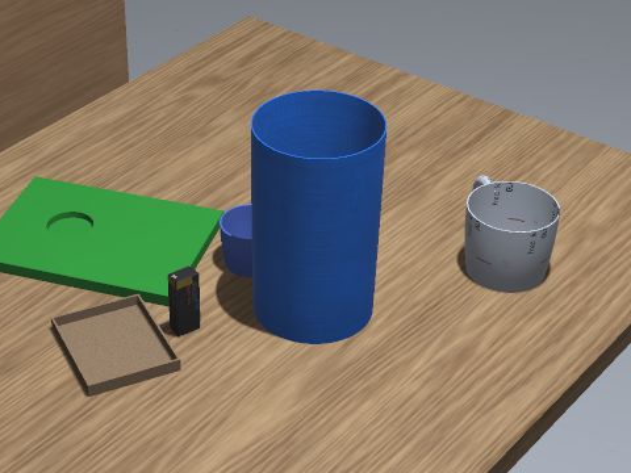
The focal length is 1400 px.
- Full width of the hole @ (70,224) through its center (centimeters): 4
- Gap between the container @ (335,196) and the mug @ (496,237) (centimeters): 9
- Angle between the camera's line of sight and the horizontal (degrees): 35
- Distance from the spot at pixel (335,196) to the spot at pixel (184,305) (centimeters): 16
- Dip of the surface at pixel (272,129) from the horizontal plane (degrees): 90
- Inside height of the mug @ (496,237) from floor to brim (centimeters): 6
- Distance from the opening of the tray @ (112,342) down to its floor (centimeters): 1
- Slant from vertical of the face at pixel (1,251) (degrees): 90
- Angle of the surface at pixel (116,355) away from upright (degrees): 90
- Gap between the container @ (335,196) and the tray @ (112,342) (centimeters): 8
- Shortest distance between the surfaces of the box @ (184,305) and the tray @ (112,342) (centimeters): 1
